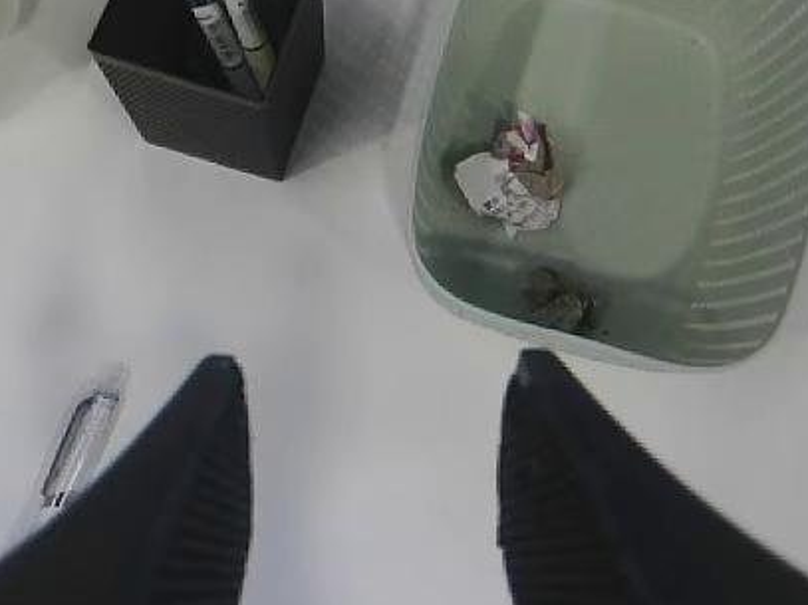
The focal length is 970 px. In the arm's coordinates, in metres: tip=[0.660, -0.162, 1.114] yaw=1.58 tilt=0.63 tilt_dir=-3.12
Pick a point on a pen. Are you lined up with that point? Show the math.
Pen: pixel (207, 10)
Where the gripper would land, going straight down: (361, 379)
Offset right in the picture ≈ -0.064 m
Offset up in the picture ≈ 0.156 m
Picture right, in the arm's axes = (cos(yaw), sin(yaw)) = (cos(1.58), sin(1.58)) = (-0.009, 1.000)
Picture up, in the arm's axes = (-sin(yaw), cos(yaw)) = (-1.000, -0.009)
Move = offset right · picture right + offset up · picture up = -0.064 · (-0.009, 1.000) + 0.156 · (-1.000, -0.009) = (-0.155, -0.065) m
New position = tip + move = (0.660, -0.162) + (-0.155, -0.065) = (0.505, -0.227) m
Distance to move = √((-0.155)² + (-0.065)²) = 0.168 m
Lined up (within 0.02 m)? 0.168 ≥ 0.02, so no
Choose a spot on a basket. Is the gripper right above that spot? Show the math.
Basket: pixel (662, 24)
Where the gripper would land, going straight down: (361, 379)
Offset right in the picture ≈ 0.155 m
Offset up in the picture ≈ 0.175 m
Picture right, in the arm's axes = (cos(yaw), sin(yaw)) = (cos(1.58), sin(1.58)) = (-0.009, 1.000)
Picture up, in the arm's axes = (-sin(yaw), cos(yaw)) = (-1.000, -0.009)
Move = offset right · picture right + offset up · picture up = 0.155 · (-0.009, 1.000) + 0.175 · (-1.000, -0.009) = (-0.176, 0.153) m
New position = tip + move = (0.660, -0.162) + (-0.176, 0.153) = (0.484, -0.009) m
Distance to move = √((-0.176)² + 0.153²) = 0.233 m
Lined up (within 0.02 m)? 0.233 ≥ 0.02, so no
